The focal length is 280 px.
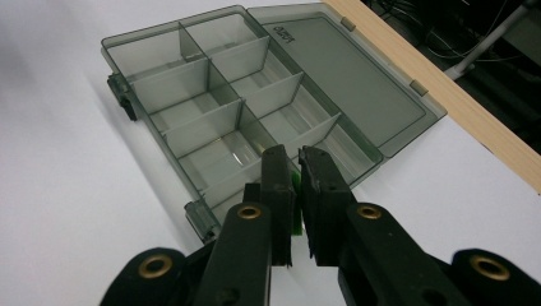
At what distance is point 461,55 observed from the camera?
1506 millimetres

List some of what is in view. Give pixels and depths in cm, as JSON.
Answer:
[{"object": "opened lid", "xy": [345, 70], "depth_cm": 30.0}]

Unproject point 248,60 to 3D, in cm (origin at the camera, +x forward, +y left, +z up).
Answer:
(25.7, 2.0, 8.6)

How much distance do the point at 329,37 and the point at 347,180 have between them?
0.596 feet

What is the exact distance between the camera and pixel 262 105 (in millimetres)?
236

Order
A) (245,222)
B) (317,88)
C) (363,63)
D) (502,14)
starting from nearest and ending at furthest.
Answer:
(245,222), (317,88), (363,63), (502,14)

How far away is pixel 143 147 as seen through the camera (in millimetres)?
217

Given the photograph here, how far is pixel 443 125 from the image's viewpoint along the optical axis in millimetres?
295

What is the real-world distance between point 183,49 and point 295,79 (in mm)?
107

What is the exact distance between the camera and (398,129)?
26.6cm

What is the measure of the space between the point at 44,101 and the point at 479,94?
1.726 m

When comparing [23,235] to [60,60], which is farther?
[60,60]

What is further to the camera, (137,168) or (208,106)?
(208,106)

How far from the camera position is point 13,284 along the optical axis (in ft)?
0.524

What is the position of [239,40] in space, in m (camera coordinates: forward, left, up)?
(0.287, 0.032, 0.117)

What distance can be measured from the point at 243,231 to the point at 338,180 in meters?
0.033

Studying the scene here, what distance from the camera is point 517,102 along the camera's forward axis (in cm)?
142.6

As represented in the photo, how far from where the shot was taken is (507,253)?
9.36 inches
